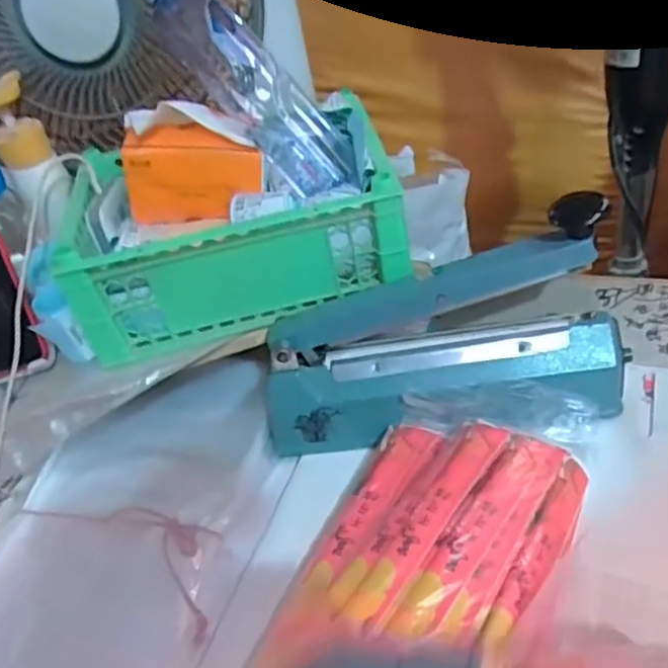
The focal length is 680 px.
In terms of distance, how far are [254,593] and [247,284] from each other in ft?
0.845

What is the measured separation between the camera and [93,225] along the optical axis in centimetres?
62.3

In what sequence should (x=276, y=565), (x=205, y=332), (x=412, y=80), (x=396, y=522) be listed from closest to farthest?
(x=396, y=522)
(x=276, y=565)
(x=205, y=332)
(x=412, y=80)

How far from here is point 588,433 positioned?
0.552 meters

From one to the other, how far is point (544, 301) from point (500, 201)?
1.354 feet

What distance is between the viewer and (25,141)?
0.640 meters

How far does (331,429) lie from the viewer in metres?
0.594

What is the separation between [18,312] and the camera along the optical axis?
576 millimetres

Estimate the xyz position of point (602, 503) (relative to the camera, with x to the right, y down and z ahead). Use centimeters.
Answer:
(21.2, 13.3, 51.2)

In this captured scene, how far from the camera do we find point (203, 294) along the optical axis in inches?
23.32

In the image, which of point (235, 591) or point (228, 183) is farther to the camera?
point (228, 183)

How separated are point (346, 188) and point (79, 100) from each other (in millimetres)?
273

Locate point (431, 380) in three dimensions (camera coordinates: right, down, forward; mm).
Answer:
(83, 39, 567)

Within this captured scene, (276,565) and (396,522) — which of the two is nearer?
(396,522)

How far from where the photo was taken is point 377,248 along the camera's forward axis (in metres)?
0.577

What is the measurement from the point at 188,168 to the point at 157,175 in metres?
0.028

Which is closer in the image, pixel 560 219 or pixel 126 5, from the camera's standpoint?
pixel 560 219

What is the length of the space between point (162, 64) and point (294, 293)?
24.1cm

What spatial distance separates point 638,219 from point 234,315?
417mm

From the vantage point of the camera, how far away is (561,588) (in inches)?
17.66

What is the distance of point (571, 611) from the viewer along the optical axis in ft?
1.422

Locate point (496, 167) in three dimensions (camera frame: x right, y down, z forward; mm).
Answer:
(230, -232, 975)

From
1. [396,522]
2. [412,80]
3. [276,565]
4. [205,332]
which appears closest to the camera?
[396,522]
